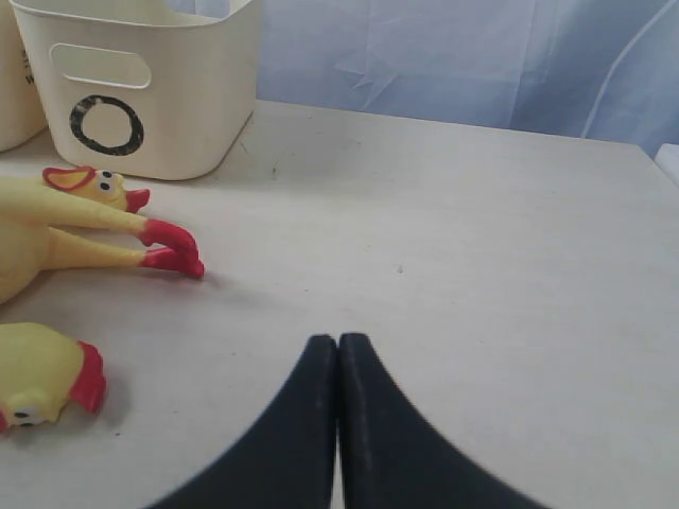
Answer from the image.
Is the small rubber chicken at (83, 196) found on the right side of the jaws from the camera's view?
no

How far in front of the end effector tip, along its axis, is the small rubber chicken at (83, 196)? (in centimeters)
27.8 centimeters

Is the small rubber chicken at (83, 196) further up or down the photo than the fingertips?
up

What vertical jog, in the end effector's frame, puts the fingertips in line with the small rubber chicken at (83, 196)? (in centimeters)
down: 4.0 centimeters

